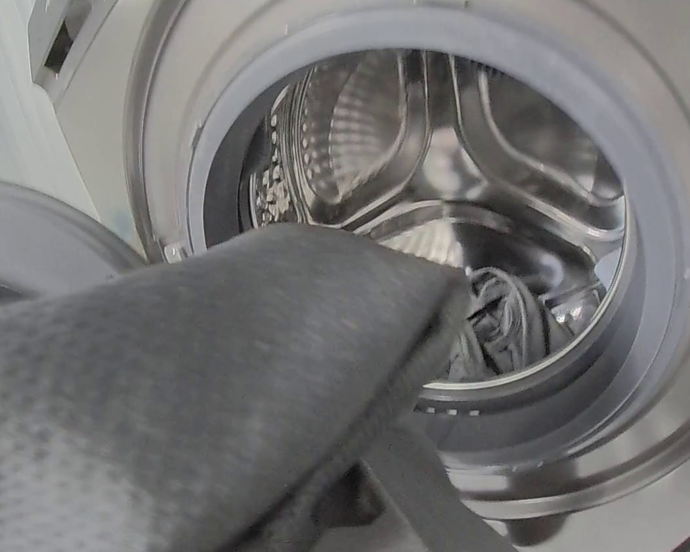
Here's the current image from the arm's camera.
**Question:** In terms of distance to the camera, which is greater: the spot at pixel x=409, y=93 or the spot at pixel x=189, y=26?
**Answer:** The spot at pixel x=409, y=93

**Question:** how far between the spot at pixel x=410, y=71 and the spot at pixel x=409, y=93
**Answer:** Approx. 2.7 centimeters

**Question:** For this image, determine the depth of the spot at pixel x=343, y=124.
**Answer:** Approx. 45.7 centimeters

**Question:** Checking: how far is the spot at pixel x=410, y=71 from my camera right now?
**Answer:** Approx. 37.3 centimeters

**Question:** At what distance from the camera does the spot at pixel x=339, y=125 appear?
**Answer:** Approx. 46.0 centimeters

**Question:** What's the camera's distance to the spot at pixel x=387, y=237?
**Answer:** Approx. 52.9 centimeters

**Question:** what is distance between the spot at pixel x=339, y=125 and the spot at pixel x=478, y=247
**Answer:** Approx. 26.0 centimeters

